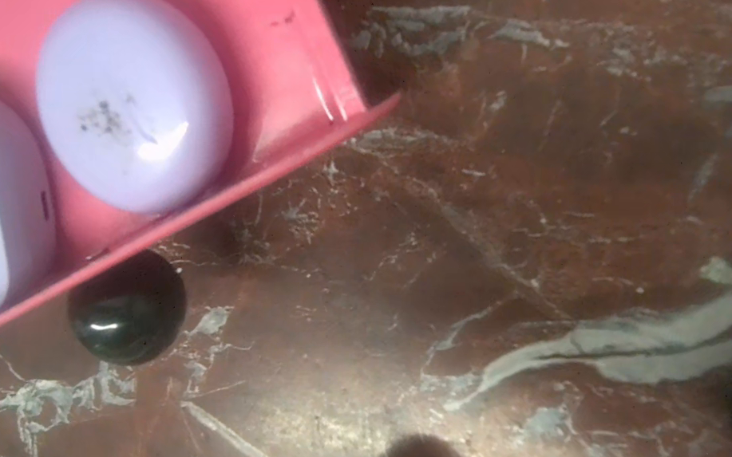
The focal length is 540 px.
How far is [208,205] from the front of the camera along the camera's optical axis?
105mm

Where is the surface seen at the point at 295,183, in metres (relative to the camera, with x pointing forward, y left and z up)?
(0.173, 0.023, 0.013)

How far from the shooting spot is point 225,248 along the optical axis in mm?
183

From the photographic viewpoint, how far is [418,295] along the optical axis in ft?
0.525

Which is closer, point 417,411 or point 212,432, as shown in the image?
point 417,411

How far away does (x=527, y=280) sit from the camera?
0.149 m

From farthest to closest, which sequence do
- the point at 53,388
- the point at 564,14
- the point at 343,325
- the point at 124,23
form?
1. the point at 53,388
2. the point at 343,325
3. the point at 564,14
4. the point at 124,23

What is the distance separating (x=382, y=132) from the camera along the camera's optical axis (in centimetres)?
16.2

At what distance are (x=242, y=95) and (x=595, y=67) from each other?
0.090m

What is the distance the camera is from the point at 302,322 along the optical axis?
17.4cm

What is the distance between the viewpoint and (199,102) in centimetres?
12.5

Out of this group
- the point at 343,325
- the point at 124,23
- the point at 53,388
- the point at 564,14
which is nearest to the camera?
the point at 124,23

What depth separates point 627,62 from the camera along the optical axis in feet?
0.460

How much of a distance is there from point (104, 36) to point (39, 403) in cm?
16.4

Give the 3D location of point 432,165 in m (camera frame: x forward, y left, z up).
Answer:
(0.158, -0.018, 0.016)

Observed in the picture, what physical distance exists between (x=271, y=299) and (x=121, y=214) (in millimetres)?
52

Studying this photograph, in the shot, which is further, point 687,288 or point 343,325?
point 343,325

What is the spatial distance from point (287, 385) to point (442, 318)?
58 millimetres

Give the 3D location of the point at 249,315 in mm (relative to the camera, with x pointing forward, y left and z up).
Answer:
(180, 40, -28)

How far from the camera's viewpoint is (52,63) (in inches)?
5.09

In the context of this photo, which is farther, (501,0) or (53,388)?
(53,388)

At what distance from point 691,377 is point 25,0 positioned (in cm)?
19.5

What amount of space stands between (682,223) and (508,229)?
41mm
